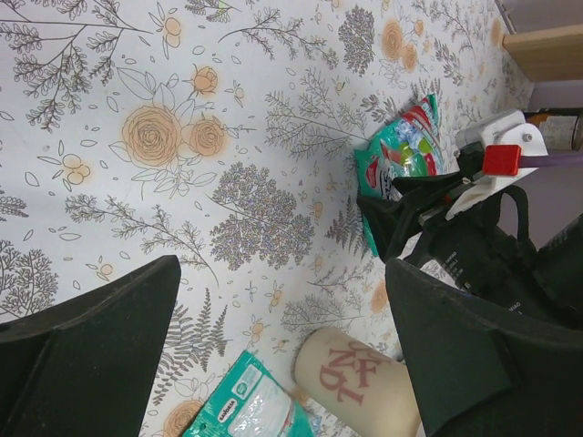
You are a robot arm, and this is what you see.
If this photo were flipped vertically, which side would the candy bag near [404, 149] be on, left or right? right
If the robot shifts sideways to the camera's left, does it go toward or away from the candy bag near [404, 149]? away from
